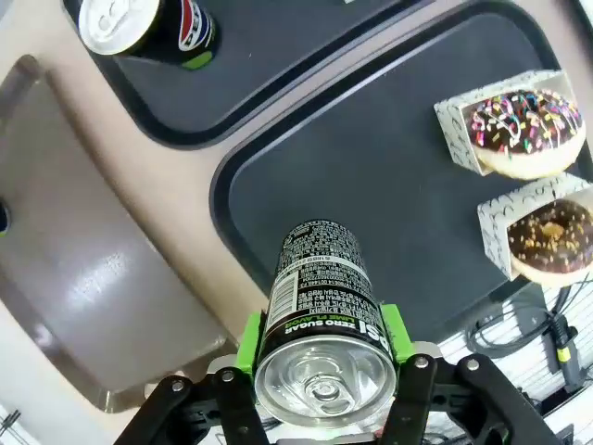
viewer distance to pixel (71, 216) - 29.7 cm.
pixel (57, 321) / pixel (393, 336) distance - 42.3 cm.
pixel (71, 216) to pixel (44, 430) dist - 62.0 cm.
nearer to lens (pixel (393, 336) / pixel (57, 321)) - Pixel (393, 336).
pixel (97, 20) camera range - 13.3 cm.
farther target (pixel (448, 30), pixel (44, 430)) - Pixel (44, 430).
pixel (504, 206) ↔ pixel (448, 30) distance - 15.8 cm.
